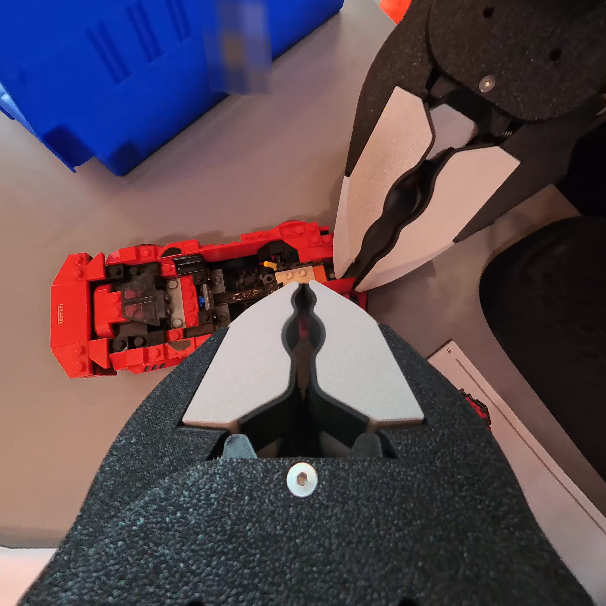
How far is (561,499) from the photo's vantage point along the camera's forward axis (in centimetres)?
14.2

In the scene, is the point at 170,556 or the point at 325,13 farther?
the point at 325,13

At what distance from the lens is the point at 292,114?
210 millimetres

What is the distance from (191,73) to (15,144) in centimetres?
14.7

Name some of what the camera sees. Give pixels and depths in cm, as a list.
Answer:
- red lego car [157, 305]: 13.6 cm
- blue bin [108, 75]: 13.8 cm

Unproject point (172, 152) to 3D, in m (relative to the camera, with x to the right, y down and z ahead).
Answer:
(-0.100, -0.116, 0.196)

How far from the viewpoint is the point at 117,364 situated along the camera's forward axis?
12.5 centimetres

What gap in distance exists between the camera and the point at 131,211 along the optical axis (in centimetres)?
18.2

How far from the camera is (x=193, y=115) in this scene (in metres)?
0.197

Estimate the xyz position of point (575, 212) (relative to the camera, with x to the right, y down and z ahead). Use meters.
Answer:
(0.208, -0.069, 0.194)

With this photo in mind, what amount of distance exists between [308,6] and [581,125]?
22.7 centimetres

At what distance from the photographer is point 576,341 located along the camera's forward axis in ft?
0.492

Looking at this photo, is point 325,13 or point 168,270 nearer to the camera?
point 168,270

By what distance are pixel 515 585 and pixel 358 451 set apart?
0.094 feet

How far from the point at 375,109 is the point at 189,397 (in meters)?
0.138

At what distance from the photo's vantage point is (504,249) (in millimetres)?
185

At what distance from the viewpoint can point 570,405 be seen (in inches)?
5.76

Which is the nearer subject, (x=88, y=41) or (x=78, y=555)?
(x=78, y=555)
